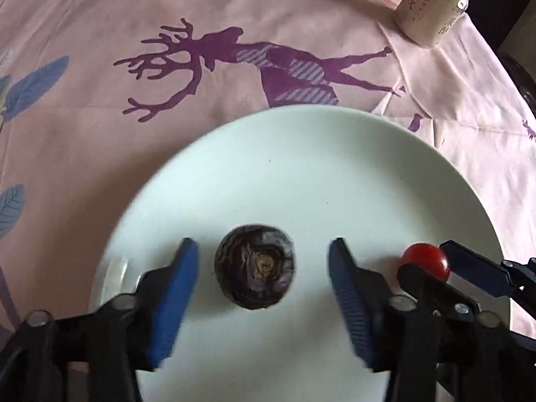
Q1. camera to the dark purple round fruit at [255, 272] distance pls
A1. 13.4 centimetres

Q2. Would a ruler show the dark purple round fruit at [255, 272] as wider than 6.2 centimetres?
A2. no

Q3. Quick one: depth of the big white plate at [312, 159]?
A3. 18.3 centimetres

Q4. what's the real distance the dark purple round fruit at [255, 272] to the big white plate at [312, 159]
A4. 7.9 centimetres

